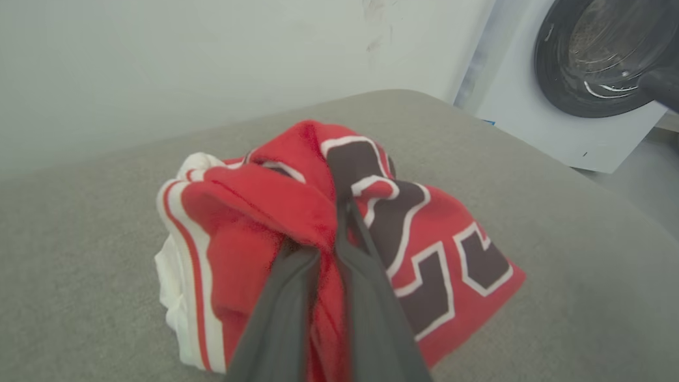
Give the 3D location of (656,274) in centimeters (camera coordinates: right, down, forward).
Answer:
(32.0, 8.5, 30.4)

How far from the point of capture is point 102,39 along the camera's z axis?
0.389 m

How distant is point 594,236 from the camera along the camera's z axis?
0.335 m

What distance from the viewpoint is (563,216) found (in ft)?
1.153

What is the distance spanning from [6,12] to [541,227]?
617 millimetres

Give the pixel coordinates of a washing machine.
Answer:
(580, 57)

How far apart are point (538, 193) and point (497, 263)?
0.978 feet

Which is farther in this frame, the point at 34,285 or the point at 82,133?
the point at 82,133

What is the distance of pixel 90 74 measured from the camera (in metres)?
0.402

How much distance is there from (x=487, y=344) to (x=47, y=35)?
1.788 feet

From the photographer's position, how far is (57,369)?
163 mm

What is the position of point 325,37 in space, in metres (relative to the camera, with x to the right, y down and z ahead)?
(-0.027, -0.298, 0.606)

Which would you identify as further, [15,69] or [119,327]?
[15,69]

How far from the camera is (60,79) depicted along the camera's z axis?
384 millimetres

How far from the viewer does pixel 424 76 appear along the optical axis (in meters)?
0.893

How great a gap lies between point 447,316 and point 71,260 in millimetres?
242

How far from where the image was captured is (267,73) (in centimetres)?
56.8

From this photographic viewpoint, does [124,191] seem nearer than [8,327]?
No
